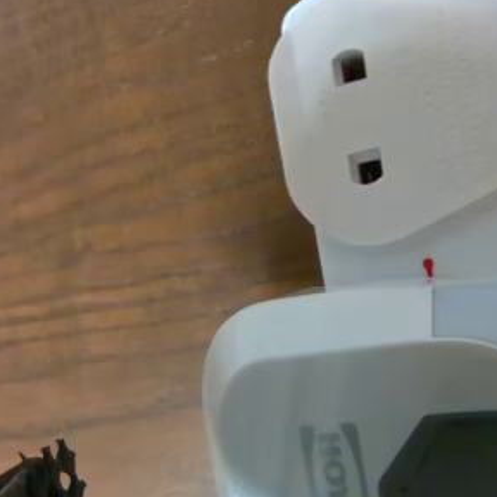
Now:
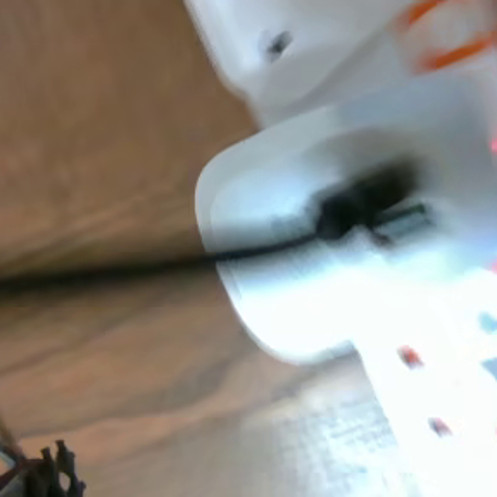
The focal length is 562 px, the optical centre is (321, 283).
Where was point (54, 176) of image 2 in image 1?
[67, 238]
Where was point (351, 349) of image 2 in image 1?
out of view
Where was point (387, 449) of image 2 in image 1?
out of view
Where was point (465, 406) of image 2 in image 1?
out of view
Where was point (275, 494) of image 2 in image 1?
out of view
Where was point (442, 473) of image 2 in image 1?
out of view
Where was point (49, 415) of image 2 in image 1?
out of view
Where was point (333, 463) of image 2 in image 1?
out of view
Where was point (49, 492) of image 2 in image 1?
on the gripper
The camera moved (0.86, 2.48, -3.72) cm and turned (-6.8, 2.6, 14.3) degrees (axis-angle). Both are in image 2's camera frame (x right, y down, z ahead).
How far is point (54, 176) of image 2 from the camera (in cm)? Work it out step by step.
Match in image 1: (67, 238)
Lens distortion: small
Corrected for the turn = (67, 238) rotated by (6.8, -2.6, -14.3) degrees = (21, 239)
Disparity in y = 239 - 176 = 63 px
Pixels from centre = 239 - 283 = -44 px
Depth = (focal length * move down - pixels from centre * move ahead) / disparity = (562 * 2.48 - (-44) * (-3.72)) / 63 = (1393.76 - 163.68) / 63 = 1230.08 / 63 = 19.5 cm
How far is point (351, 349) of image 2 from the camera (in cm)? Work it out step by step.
Match in image 1: out of view, so can't triangulate
Depth: about 18.9 cm
